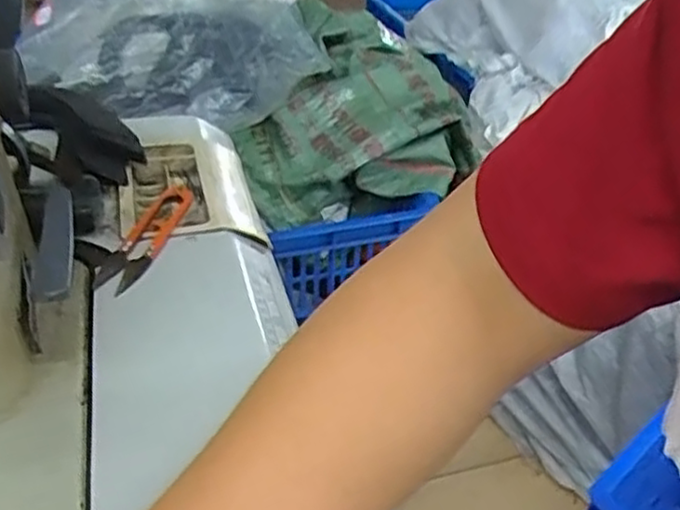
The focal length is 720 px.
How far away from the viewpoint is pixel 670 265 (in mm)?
265

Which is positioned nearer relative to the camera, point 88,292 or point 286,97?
point 88,292

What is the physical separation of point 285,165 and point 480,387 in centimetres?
53.7

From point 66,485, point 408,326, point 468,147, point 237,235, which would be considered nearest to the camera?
point 408,326

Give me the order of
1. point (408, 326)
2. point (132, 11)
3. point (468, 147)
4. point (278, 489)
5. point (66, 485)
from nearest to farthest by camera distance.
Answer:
point (278, 489), point (408, 326), point (66, 485), point (132, 11), point (468, 147)

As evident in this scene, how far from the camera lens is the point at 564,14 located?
126.0cm

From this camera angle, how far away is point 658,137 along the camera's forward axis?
0.840 feet

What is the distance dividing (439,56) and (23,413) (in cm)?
125.9

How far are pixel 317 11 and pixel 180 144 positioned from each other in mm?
384

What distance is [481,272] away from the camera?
300mm

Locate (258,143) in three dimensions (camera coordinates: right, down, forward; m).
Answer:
(-0.093, -0.126, 0.819)

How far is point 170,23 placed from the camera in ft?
2.585

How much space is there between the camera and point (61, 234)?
0.442 metres

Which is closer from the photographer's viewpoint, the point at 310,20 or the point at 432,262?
the point at 432,262

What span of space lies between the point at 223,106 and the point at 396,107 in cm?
19.7

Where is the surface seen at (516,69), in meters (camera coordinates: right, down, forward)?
(0.321, -0.337, 1.316)

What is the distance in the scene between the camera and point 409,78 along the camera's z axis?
0.833m

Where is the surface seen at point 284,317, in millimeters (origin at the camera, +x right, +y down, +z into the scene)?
(-35, 39, 450)

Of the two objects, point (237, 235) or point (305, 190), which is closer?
point (237, 235)

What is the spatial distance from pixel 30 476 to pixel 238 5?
24.04 inches

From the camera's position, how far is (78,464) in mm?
339

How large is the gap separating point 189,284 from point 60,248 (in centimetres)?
7.9

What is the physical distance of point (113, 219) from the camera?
0.510m
